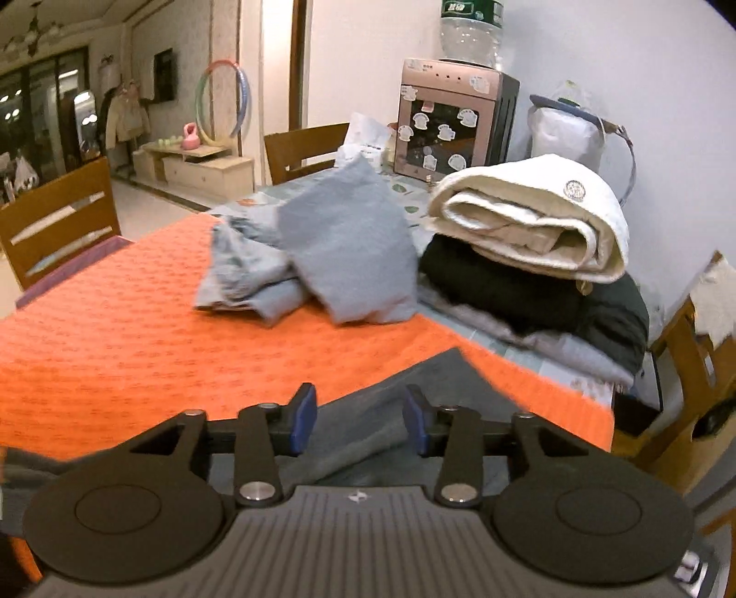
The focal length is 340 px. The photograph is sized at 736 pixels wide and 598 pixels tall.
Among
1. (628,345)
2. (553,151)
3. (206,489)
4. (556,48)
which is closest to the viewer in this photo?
(206,489)

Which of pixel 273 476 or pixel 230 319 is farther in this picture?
pixel 230 319

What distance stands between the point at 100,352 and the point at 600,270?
57.8cm

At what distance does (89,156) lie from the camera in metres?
3.403

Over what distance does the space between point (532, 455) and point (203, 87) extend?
12.248 feet

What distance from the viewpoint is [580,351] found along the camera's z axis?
34.9 cm

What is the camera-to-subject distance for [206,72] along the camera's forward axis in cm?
249.9

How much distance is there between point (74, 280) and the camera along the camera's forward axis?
1.468ft

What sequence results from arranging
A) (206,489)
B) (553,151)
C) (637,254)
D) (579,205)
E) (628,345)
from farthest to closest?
(637,254), (553,151), (628,345), (579,205), (206,489)

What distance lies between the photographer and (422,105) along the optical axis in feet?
2.535

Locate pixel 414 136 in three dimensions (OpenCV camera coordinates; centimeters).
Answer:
(15.1, -46.5, 83.9)

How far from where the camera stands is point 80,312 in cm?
38.6

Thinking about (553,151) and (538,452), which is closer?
(538,452)

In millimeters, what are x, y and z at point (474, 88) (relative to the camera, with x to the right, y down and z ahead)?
(280, -531, 666)

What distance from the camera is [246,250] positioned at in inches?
15.90

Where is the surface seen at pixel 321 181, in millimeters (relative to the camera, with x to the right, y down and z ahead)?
(-42, -144, 371)

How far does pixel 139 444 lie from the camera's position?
6.3 centimetres

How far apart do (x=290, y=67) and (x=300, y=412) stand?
3.158m

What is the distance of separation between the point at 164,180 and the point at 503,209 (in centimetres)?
396.5

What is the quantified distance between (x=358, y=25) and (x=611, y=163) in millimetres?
954

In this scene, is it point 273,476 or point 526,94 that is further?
point 526,94

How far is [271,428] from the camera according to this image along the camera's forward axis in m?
0.091

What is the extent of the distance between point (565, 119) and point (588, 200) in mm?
396
